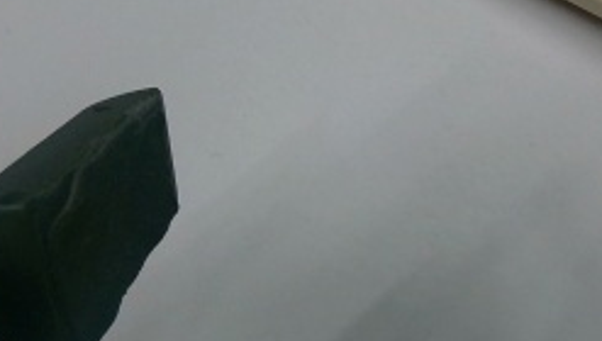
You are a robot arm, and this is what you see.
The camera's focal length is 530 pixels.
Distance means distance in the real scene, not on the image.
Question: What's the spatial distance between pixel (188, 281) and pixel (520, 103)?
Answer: 10.6 cm

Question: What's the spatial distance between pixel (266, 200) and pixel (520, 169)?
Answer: 7.1 cm

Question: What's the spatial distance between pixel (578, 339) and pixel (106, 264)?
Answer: 9.8 cm

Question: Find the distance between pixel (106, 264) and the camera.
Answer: 8.0 cm

